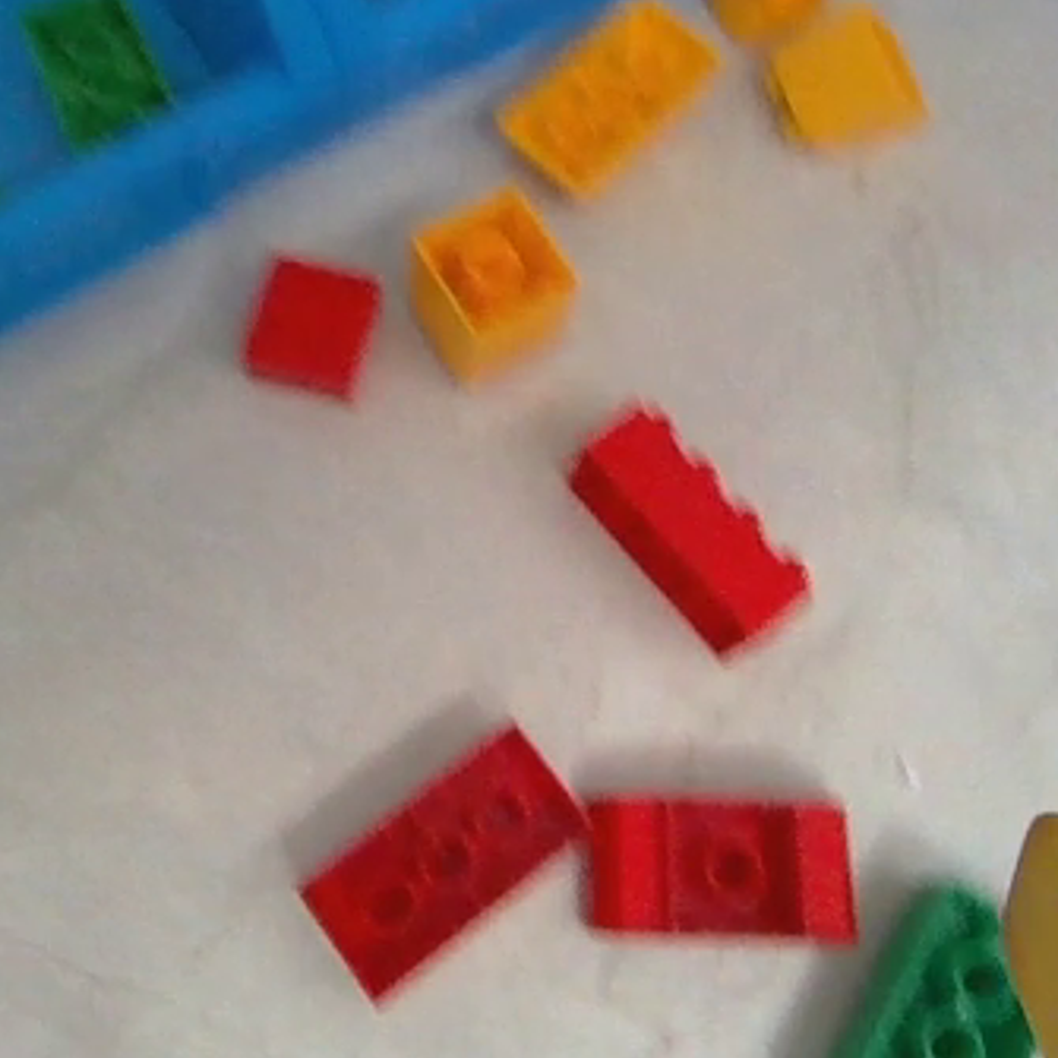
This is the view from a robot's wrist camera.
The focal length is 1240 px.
right or left: where does the red lego at 494,816 have to go to get to the green brick at 99,74?
left
Does the red lego at 494,816 exceed the width that fits between gripper fingers opened to 2 inches? Return a boolean.
false
For moving the green brick at 99,74 to the red lego at 494,816, state the direction in the image: up or down.
down
